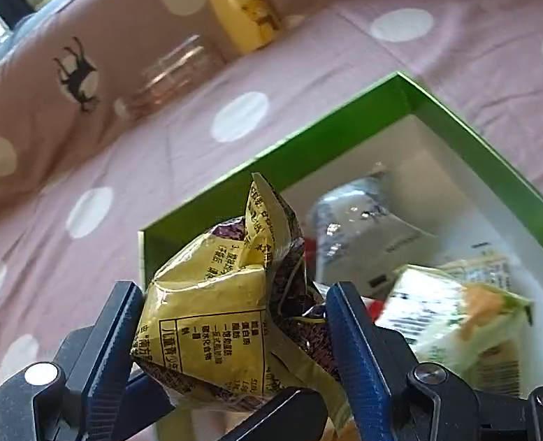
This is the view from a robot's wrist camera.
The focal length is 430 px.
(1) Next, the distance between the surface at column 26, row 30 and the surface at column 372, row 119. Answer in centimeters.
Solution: I get 62.9 cm.
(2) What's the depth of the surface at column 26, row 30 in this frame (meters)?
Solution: Estimated at 0.593 m.
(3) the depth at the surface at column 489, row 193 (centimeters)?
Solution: 21.9 cm from the camera.
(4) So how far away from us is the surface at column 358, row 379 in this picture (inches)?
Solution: That's 3.7 in.
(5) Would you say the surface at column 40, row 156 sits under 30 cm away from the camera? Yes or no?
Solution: No.
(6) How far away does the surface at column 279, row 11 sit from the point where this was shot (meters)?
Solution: It's roughly 0.539 m from the lens.
